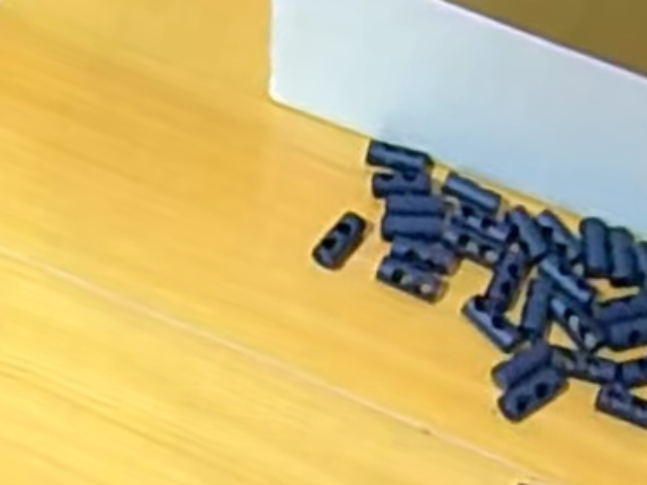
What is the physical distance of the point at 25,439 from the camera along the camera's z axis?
0.328 metres

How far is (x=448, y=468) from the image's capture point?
33.4 cm

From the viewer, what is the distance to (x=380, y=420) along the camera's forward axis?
13.39 inches

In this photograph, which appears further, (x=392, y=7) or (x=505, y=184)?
(x=505, y=184)

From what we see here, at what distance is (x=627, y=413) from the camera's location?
345 mm

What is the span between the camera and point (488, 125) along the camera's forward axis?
0.359 m

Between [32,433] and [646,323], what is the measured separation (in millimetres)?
176

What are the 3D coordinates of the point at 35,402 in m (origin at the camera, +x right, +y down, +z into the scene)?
(-0.078, 0.044, 0.335)

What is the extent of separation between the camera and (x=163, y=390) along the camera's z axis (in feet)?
1.117

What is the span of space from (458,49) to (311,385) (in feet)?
0.335

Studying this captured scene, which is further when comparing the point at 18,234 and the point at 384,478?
the point at 18,234

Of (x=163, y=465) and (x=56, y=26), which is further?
(x=56, y=26)

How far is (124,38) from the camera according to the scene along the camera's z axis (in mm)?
406

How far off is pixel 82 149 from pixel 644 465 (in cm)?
19.2

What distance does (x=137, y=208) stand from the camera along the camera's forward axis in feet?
1.218

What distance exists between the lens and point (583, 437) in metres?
0.341

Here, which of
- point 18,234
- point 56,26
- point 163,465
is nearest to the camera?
point 163,465

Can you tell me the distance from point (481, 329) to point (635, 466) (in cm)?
5.7

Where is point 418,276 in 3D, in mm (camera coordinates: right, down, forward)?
(28, 10, 362)

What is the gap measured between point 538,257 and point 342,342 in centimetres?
6.5

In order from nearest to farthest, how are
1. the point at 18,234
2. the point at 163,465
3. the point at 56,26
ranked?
the point at 163,465
the point at 18,234
the point at 56,26

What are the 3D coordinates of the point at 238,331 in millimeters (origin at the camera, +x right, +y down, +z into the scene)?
(-24, 26, 353)

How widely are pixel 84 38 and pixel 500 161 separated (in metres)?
0.143
